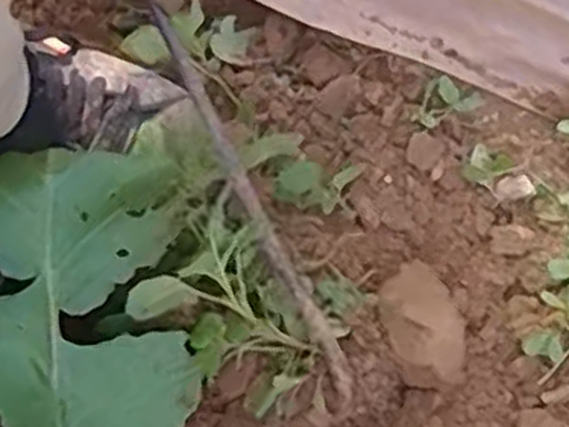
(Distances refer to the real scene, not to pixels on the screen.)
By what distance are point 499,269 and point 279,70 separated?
6.82 inches

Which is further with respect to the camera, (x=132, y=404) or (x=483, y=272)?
(x=483, y=272)

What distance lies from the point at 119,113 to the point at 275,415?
0.599 ft

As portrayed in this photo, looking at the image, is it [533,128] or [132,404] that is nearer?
[132,404]

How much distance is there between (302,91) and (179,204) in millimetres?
110

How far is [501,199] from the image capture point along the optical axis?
1.680 ft

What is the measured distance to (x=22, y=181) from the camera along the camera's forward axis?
0.43 meters

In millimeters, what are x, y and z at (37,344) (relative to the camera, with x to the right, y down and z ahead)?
(-119, 63, 429)

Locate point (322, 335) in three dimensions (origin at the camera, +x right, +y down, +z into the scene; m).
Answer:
(0.019, 0.060, 0.437)

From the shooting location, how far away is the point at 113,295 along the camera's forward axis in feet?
1.46

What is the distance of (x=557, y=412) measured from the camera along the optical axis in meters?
0.49

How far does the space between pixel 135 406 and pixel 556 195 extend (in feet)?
0.86

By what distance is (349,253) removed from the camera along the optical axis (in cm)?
48.0

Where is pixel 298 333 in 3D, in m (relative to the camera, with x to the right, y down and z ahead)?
(0.007, 0.060, 0.445)

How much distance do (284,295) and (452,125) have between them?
152mm

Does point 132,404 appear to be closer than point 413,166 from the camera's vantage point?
Yes

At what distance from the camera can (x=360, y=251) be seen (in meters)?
0.48

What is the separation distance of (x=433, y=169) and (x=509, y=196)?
0.05 meters

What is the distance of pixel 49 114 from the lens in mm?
478

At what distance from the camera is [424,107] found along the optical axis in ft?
1.72

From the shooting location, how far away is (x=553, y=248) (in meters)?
0.50
